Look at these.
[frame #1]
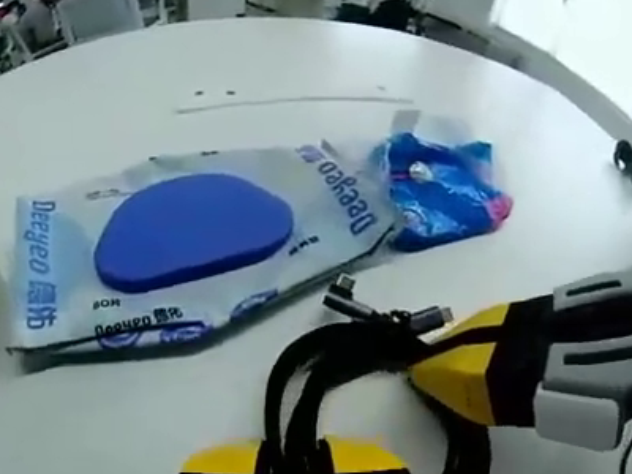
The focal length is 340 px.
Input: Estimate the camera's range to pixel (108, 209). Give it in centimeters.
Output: 17.1 centimeters
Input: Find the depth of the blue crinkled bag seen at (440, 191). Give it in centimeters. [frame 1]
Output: 23.0 centimeters
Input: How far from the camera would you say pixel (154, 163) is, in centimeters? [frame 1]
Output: 20.3 centimeters
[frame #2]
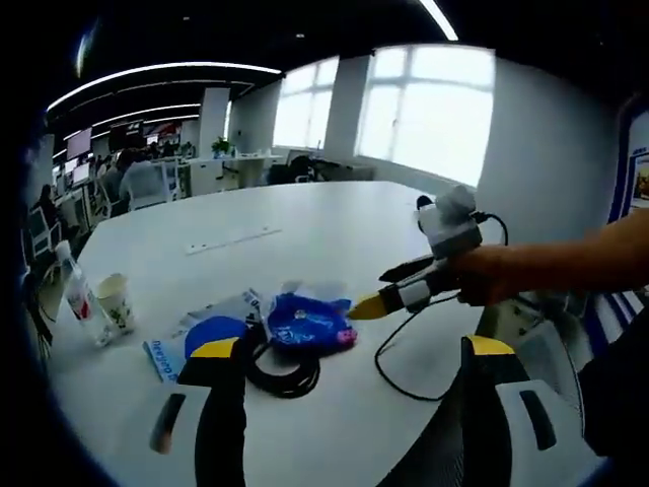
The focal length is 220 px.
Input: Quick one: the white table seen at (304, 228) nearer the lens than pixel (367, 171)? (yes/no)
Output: yes
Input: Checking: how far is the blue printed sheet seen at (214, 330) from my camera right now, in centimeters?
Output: 25.7 centimeters
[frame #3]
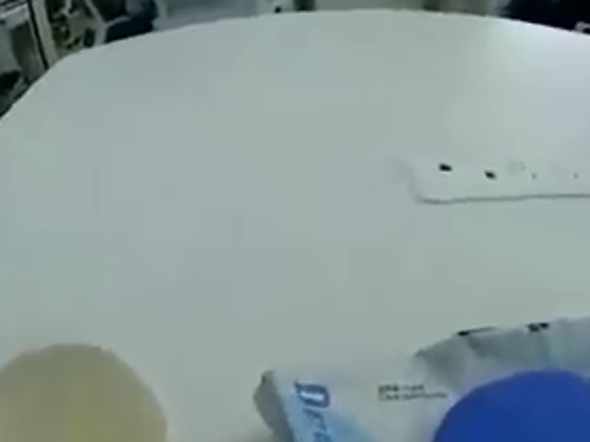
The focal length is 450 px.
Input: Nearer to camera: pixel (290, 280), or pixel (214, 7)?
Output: pixel (290, 280)
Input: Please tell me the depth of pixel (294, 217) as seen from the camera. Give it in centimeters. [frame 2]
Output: 74.1 centimeters
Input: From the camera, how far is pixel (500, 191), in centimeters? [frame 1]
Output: 25.4 centimeters
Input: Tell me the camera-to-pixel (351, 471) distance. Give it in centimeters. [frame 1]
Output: 7.1 centimeters
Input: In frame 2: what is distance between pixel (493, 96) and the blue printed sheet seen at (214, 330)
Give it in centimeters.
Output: 270.3 centimeters
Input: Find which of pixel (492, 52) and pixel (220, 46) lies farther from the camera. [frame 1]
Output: pixel (492, 52)
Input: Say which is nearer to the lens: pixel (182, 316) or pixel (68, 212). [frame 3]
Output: pixel (182, 316)
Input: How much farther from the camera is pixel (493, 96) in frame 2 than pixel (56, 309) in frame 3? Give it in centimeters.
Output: 116.9 centimeters
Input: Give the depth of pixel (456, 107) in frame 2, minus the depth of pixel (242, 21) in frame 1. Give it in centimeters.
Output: 109.2 centimeters
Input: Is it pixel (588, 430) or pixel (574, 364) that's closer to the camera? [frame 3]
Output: pixel (588, 430)
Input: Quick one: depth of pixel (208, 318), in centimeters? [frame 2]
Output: 27.3 centimeters
